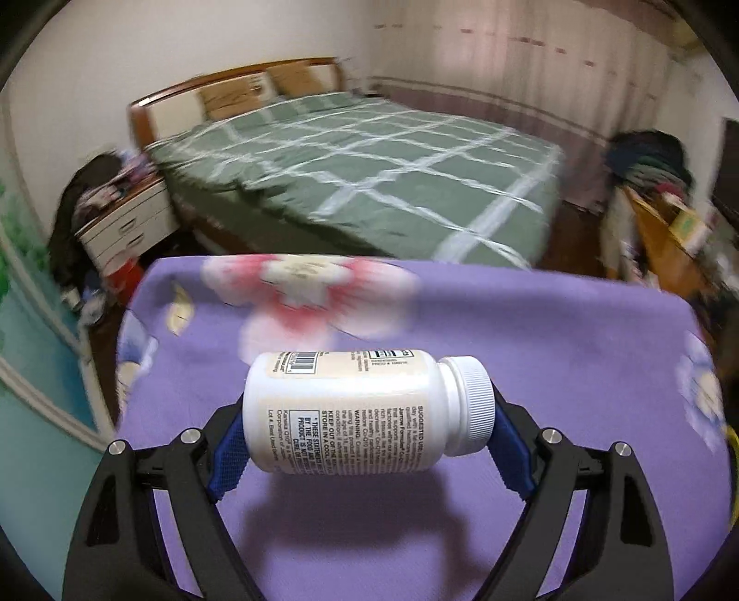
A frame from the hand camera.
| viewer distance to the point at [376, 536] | 10.6 centimetres. |
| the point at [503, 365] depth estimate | 16.9 centimetres. |
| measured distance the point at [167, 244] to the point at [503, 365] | 192.8 centimetres. |
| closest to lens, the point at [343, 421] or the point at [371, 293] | The point at [343, 421]. |
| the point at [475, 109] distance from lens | 211.8 centimetres. |
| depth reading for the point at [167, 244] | 146.5 centimetres. |
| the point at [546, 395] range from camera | 15.2 centimetres. |
